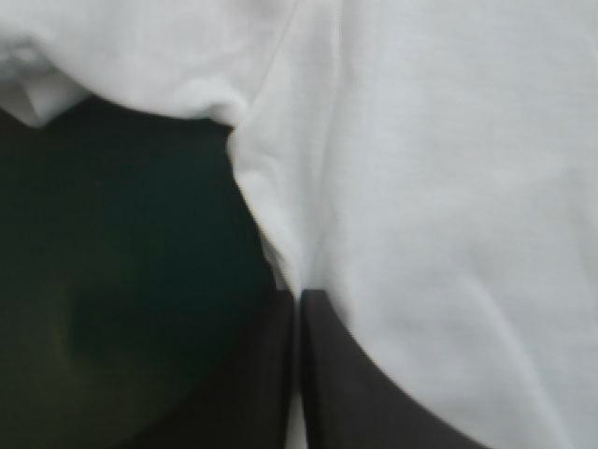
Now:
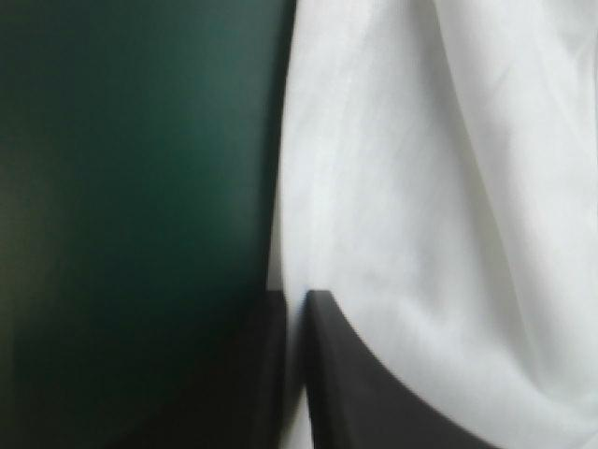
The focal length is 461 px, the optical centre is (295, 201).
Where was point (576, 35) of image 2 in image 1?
[403, 360]
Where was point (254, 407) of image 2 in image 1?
on the gripper
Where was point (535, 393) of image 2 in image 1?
out of view
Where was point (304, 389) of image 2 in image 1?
on the gripper
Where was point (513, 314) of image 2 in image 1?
out of view
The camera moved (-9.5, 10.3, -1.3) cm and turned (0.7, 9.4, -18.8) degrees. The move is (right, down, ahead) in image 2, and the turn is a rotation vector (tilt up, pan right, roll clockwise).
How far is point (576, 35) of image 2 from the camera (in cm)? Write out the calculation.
Same point in image 1: (403, 360)
Lens distortion: small
Without the rotation = (403, 360) rotated by (-0.7, -9.4, 18.8) degrees = (270, 378)
Disparity in y = 378 - 35 = 343 px
Pixels from centre = 378 - 201 = 177 px
Depth = (focal length × move down - pixels from centre × move ahead) / disparity = (461 × 10.3 - 177 × (-1.3)) / 343 = (4748.3 - (-230.1)) / 343 = 4978.4 / 343 = 14.5 cm
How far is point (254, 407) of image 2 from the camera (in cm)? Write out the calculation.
Same point in image 1: it moves with the camera, so can't triangulate
Depth by eye ≈ 6.8 cm
